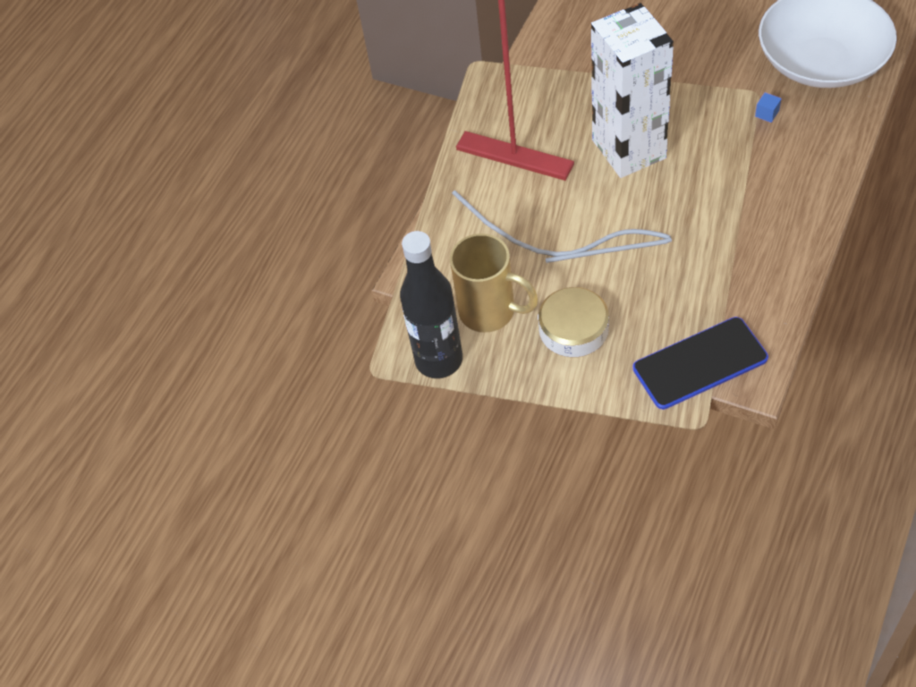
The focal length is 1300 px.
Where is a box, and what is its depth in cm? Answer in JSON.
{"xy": [631, 89], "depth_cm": 157.9}
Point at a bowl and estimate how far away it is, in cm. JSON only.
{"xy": [827, 40], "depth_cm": 180.9}
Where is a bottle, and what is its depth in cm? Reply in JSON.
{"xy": [429, 311], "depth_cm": 145.0}
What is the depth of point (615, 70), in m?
1.565
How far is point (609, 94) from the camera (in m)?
1.619
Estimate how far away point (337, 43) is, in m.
2.876
